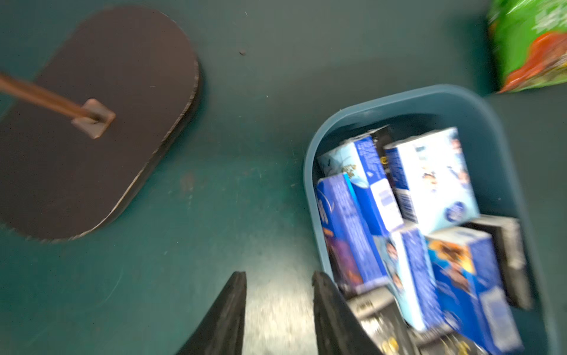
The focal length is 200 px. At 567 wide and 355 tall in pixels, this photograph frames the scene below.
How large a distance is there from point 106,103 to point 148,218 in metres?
0.103

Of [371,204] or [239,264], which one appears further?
[239,264]

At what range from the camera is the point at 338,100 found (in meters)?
0.209

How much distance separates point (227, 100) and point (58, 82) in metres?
0.143

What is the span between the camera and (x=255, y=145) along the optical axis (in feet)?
0.658

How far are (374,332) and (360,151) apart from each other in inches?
5.42

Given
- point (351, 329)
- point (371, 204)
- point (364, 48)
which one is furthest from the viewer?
point (364, 48)

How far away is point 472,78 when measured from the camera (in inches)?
8.76

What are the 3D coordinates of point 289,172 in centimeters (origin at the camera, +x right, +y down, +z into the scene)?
(0.9, -0.1, 20.3)

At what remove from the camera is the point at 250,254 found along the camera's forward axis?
0.196 m

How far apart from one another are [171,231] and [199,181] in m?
0.052

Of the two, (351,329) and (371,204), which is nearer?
(351,329)

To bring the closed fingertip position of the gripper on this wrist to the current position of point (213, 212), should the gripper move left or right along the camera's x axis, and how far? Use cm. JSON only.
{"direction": "left", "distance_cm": 6.6}

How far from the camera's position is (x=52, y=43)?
18.8cm

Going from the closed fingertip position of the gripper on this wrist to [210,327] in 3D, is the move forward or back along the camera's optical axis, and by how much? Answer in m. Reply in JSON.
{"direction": "back", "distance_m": 0.032}

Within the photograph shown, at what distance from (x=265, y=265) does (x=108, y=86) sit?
21.0 cm

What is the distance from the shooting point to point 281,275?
19.8 cm

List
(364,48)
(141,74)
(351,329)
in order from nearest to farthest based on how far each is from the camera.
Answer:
1. (351,329)
2. (141,74)
3. (364,48)

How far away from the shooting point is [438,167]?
15.9 centimetres

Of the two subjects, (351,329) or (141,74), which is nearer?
(351,329)

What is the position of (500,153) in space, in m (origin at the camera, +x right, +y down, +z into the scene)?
(0.163, -0.013, 0.146)

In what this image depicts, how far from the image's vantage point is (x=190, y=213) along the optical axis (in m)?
0.193

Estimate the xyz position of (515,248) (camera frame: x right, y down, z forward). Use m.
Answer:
(0.172, 0.052, 0.144)

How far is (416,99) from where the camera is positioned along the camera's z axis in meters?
0.156

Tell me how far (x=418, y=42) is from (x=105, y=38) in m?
0.314

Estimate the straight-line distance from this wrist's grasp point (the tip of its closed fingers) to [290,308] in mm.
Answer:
128

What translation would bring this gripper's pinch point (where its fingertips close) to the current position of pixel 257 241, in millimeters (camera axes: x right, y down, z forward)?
(-23, 13, 102)
